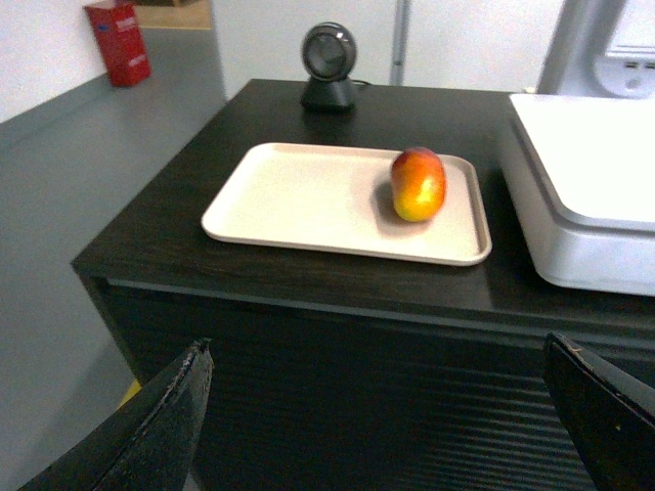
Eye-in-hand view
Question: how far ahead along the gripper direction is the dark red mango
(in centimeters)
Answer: Counting only the direction the gripper points, the dark red mango is ahead of the jaw tips by 33.4 centimeters.

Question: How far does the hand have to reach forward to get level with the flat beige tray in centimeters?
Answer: The approach-axis offset between the TCP and the flat beige tray is 38.4 centimeters.

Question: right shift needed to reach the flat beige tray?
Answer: no

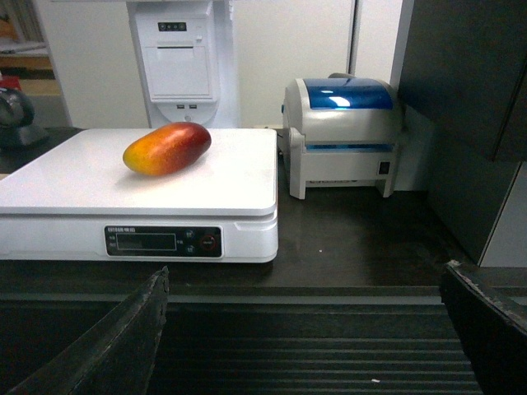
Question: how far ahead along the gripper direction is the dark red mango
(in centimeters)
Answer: Counting only the direction the gripper points, the dark red mango is ahead of the jaw tips by 30.8 centimeters.

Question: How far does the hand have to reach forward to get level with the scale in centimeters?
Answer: The approach-axis offset between the TCP and the scale is 28.6 centimeters.

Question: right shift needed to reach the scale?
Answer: no

